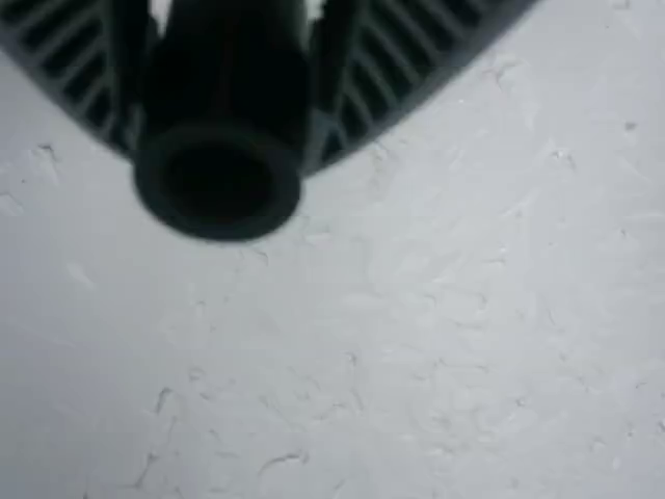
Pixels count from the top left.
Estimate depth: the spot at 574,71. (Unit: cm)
Roughly 20.7 centimeters
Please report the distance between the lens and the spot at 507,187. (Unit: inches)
Roughly 8.5 inches
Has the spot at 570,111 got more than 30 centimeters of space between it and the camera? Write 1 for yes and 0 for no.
0
